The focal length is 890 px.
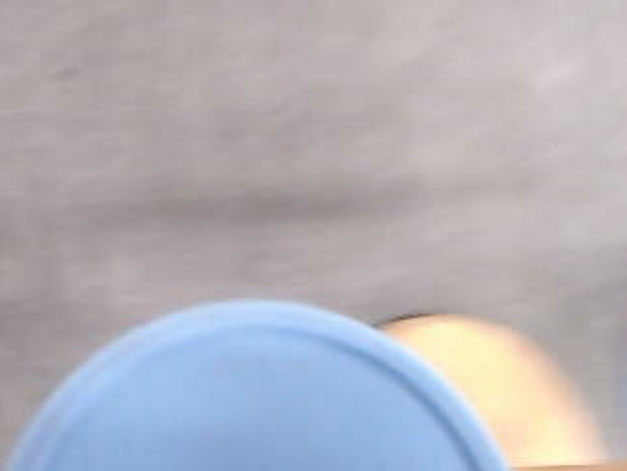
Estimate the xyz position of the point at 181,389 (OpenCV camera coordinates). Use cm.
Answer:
(-1.4, 1.6, 9.3)

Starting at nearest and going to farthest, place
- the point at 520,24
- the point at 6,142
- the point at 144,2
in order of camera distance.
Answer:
the point at 6,142, the point at 144,2, the point at 520,24

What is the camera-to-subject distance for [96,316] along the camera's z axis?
0.972 ft

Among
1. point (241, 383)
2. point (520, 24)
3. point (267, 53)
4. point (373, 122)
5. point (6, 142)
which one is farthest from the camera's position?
point (520, 24)

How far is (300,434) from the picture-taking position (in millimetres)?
94

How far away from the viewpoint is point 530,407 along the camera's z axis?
1.270ft

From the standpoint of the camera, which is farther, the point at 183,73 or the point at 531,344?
the point at 531,344

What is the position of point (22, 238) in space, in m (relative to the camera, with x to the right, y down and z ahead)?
(-0.096, 0.001, 0.288)

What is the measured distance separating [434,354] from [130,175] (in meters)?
0.141

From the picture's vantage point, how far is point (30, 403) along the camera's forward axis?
0.276 m

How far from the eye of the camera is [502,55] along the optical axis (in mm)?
455

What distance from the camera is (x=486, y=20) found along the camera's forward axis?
0.455 m

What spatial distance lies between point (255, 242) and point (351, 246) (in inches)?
1.83

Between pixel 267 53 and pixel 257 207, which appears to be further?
pixel 267 53

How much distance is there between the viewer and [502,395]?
1.244 ft

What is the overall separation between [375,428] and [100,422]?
29 mm

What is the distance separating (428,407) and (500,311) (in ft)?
1.043

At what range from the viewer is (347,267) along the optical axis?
365mm

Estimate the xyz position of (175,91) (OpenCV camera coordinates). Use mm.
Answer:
(-53, -55, 339)

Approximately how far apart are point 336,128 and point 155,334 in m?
0.292

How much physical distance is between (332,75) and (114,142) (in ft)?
0.364

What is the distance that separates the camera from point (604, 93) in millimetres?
494

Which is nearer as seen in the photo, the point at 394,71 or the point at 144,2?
the point at 144,2
